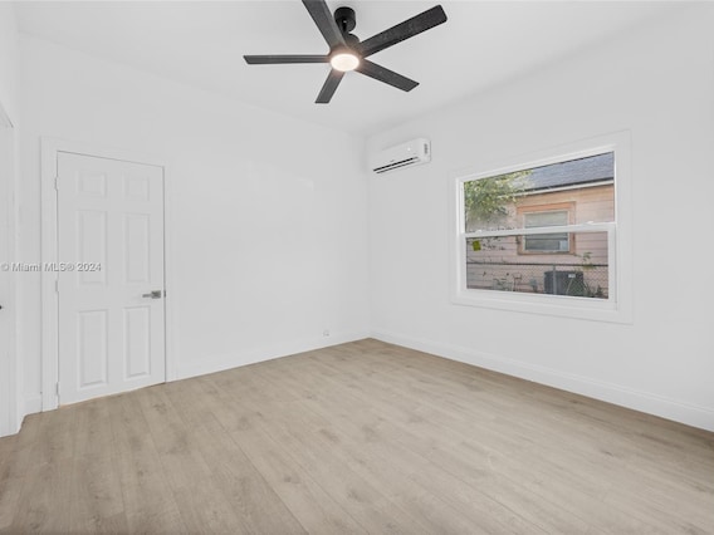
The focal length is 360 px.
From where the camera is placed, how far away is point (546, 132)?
336 cm

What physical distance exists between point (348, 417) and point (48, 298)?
8.38 feet

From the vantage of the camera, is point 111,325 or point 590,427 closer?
point 590,427

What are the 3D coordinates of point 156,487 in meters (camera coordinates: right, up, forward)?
(-1.08, -1.18, 1.91)

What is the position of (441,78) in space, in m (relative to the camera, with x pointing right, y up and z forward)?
(0.80, 1.80, 3.51)

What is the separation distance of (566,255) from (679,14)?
6.09 ft

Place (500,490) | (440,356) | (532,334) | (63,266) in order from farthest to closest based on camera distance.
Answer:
(440,356) > (532,334) > (63,266) > (500,490)

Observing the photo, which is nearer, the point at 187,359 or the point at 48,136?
the point at 48,136

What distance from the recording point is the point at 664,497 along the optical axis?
1909 mm

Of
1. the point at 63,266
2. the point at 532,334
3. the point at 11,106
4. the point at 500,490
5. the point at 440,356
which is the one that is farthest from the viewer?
the point at 440,356

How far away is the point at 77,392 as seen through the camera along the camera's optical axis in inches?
115

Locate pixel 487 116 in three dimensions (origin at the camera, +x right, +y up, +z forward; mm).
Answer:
(1322, 1549, 3789)

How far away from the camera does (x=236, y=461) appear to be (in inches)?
85.1

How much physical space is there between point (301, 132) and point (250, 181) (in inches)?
38.2

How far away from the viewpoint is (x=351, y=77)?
348 centimetres

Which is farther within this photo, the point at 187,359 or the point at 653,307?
the point at 187,359

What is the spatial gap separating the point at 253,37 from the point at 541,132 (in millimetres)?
2610

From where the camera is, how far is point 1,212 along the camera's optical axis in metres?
2.40

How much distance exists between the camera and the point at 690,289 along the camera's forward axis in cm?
265

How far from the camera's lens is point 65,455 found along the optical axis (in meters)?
2.19

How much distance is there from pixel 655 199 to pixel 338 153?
338 cm

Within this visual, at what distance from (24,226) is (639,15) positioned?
482cm

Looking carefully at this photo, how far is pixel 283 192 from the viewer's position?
14.2 ft
